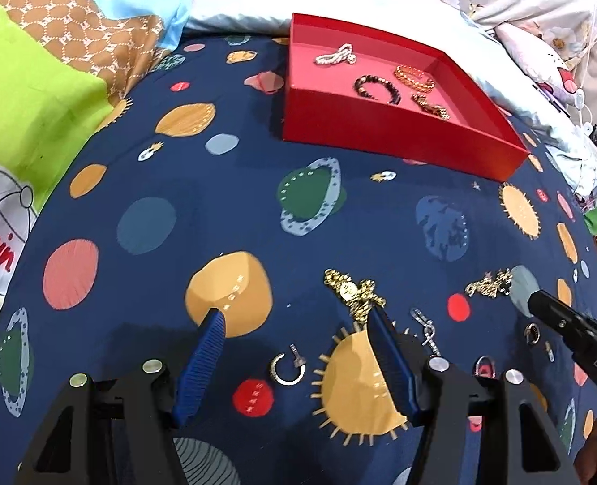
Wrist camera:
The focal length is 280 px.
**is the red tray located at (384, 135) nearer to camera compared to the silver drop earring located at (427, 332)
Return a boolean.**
false

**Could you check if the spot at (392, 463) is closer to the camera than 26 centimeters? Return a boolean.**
true

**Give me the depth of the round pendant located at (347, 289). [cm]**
15.1 centimeters

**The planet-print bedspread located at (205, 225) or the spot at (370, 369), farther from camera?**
the planet-print bedspread located at (205, 225)

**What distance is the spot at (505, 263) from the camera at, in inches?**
7.2 inches

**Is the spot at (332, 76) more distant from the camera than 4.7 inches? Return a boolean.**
true

